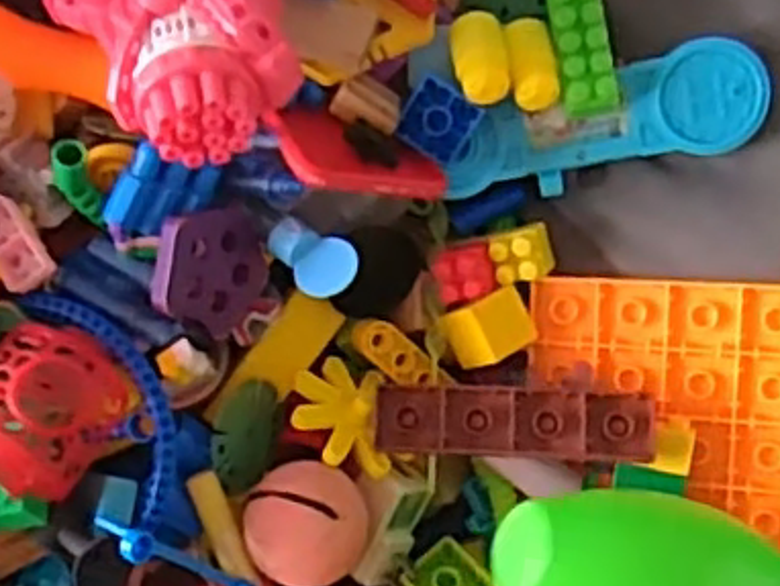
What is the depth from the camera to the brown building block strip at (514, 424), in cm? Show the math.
Edge pixels: (375, 419), (654, 430)
True span across the view ≈ 12.9 cm
Span in the image = √((654 − 375)² + (430 − 419)²) = 279 px
Focal length ≈ 1160 px
Depth = focal length × true span / span in the image = 1160 × 12.9 / 279 = 53.6 cm
